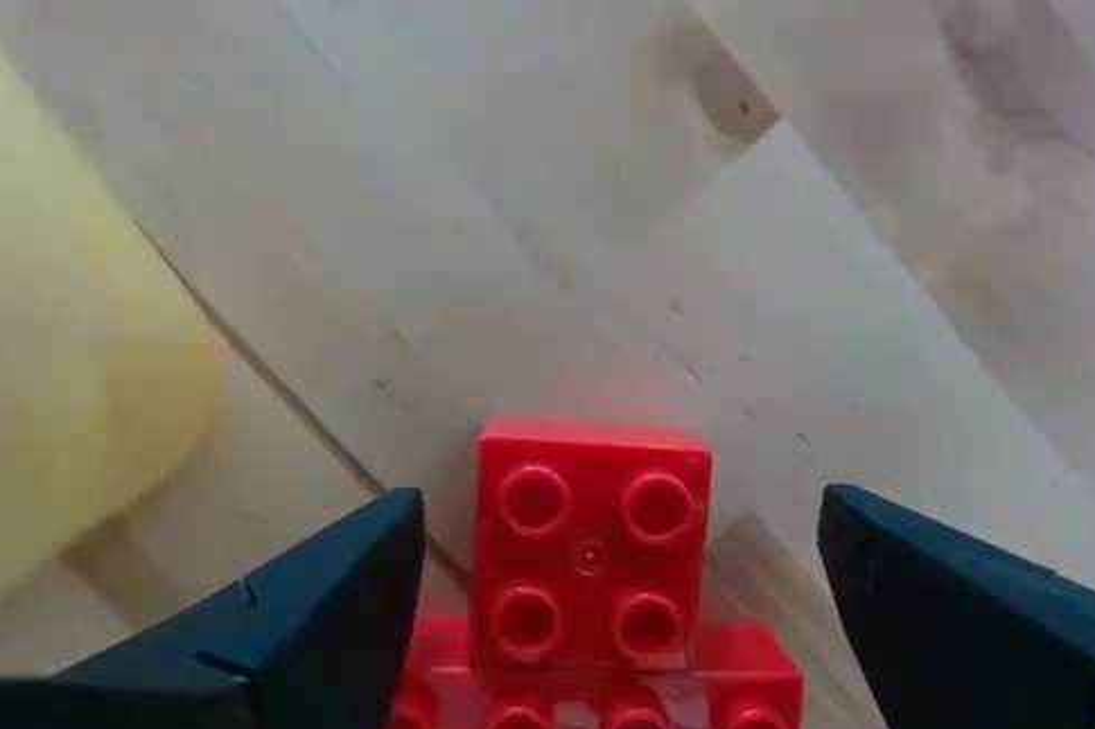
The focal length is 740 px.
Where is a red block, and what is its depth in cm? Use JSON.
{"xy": [592, 497], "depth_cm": 10.0}
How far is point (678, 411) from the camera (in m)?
0.119
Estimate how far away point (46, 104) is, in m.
0.111
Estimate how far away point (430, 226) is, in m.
0.115
